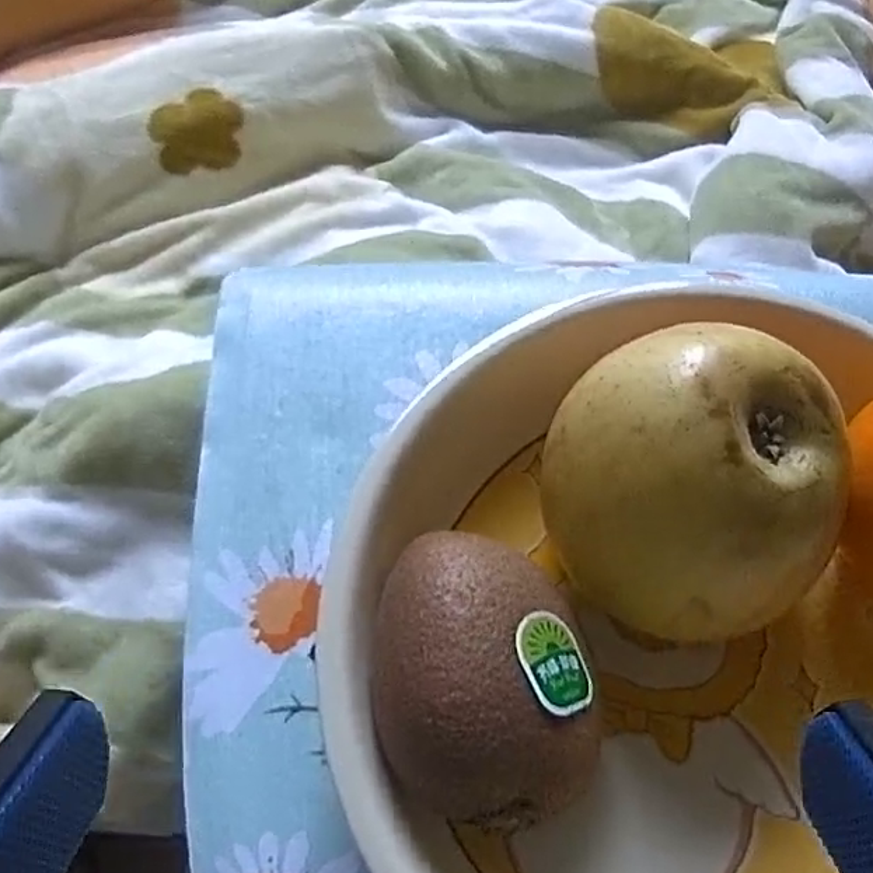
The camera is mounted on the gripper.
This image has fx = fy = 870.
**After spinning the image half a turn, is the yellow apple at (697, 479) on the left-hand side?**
yes

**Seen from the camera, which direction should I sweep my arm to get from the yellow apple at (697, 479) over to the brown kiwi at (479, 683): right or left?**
left

